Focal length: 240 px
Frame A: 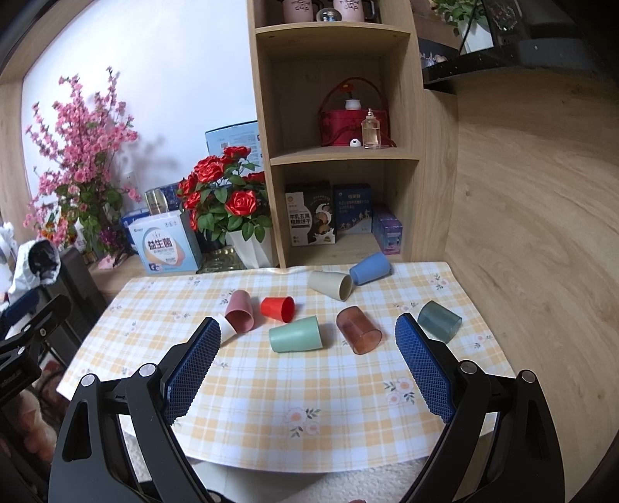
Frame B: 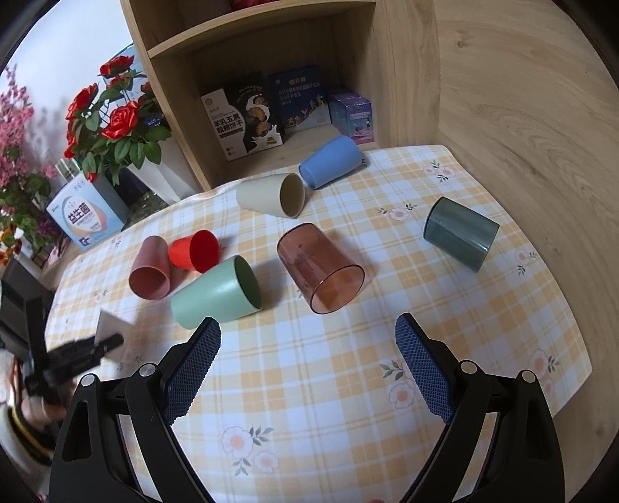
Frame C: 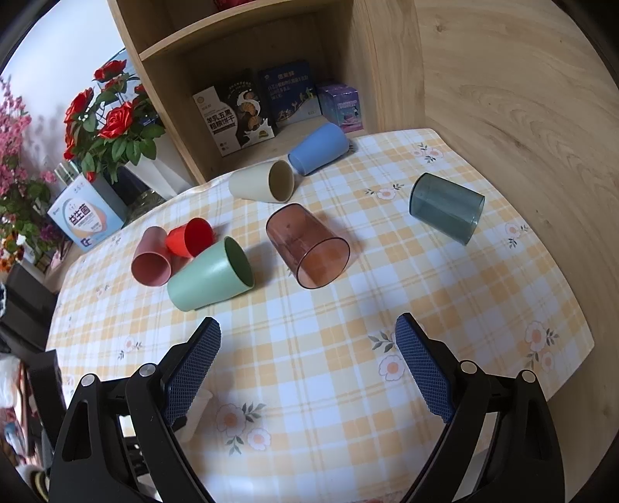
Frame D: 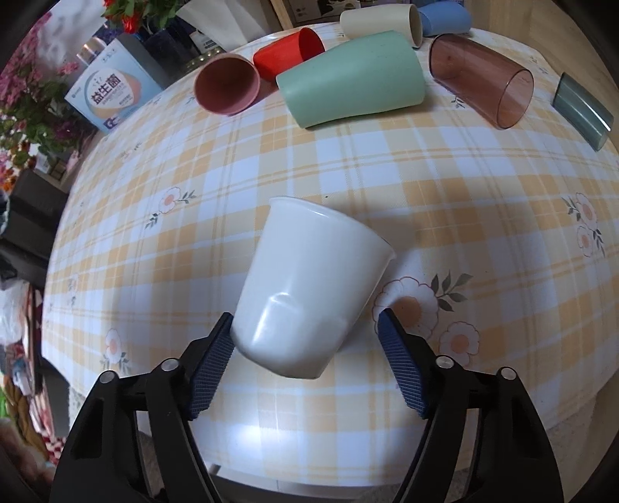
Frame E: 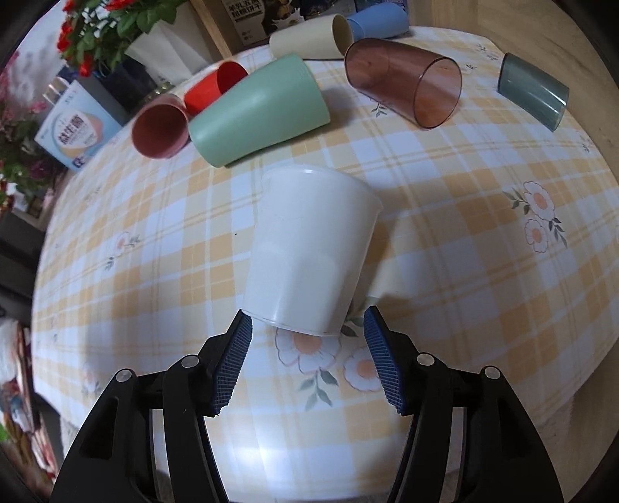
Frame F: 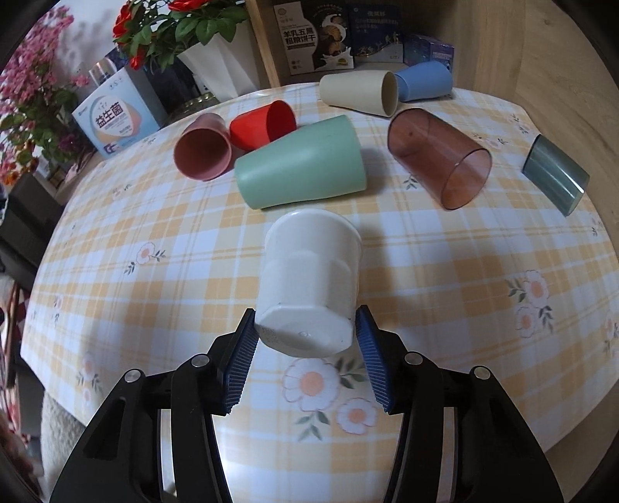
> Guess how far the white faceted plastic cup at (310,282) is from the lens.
Roughly 0.103 m.
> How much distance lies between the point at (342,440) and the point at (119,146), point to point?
They're about 0.847 m apart.
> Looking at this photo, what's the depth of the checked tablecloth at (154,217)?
Its depth is about 0.261 m.
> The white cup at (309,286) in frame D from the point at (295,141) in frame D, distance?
Best guess: 0.145 m.
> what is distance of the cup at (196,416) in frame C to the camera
Roughly 0.204 m from the viewpoint.
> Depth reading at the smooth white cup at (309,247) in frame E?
I'd estimate 0.097 m.
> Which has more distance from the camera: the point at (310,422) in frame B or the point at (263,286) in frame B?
Looks like the point at (263,286) in frame B.
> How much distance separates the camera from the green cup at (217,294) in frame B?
0.247 m.
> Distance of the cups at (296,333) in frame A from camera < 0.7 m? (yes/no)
yes
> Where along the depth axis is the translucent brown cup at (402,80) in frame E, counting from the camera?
About 0.132 m from the camera.
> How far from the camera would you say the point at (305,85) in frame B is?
0.563 m from the camera.
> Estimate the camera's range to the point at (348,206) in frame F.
The camera is 0.212 m from the point at (348,206) in frame F.
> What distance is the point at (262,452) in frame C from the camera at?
I'd estimate 0.179 m.
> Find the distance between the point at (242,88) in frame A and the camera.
Somewhere near 0.762 m.
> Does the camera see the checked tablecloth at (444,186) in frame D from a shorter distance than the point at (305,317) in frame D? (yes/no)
no
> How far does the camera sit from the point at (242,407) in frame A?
It's about 0.376 m away.
